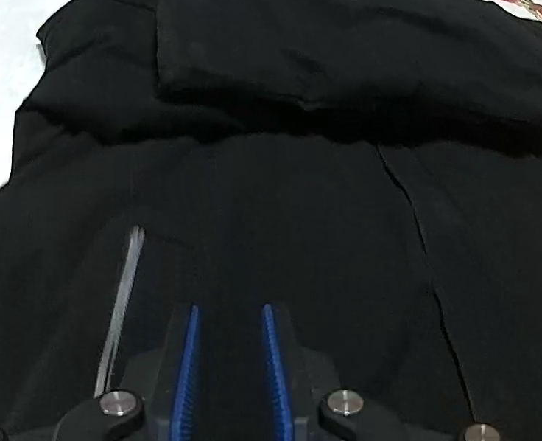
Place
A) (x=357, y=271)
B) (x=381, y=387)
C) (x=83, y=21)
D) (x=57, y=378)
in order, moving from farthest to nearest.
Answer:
(x=83, y=21)
(x=357, y=271)
(x=381, y=387)
(x=57, y=378)

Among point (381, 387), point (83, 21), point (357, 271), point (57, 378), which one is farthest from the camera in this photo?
point (83, 21)

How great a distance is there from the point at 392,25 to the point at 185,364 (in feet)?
0.985

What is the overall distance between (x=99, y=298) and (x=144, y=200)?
6.2cm

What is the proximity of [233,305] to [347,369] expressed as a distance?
0.058 m

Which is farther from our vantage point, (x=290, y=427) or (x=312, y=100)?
(x=312, y=100)

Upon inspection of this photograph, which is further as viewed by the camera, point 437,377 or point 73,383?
point 437,377

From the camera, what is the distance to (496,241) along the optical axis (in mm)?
234

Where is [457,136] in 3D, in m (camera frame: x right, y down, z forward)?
(0.134, -0.058, 0.300)

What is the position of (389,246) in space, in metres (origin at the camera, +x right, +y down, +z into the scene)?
(0.061, 0.014, 0.229)

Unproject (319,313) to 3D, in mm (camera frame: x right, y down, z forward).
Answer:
(23, 42, 203)

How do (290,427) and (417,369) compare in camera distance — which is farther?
(417,369)

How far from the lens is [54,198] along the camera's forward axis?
21.7 centimetres

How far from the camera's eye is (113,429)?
69 mm

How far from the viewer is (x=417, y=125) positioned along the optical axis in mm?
295

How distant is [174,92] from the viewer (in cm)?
26.4

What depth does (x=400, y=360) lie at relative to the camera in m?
0.191

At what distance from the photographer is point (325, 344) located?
19.4cm

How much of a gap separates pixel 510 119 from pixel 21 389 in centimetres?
34.0

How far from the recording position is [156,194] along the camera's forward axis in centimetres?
23.1

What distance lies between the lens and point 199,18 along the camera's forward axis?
0.934ft

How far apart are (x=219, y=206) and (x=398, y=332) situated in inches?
4.27

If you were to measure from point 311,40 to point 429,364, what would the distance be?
214 mm
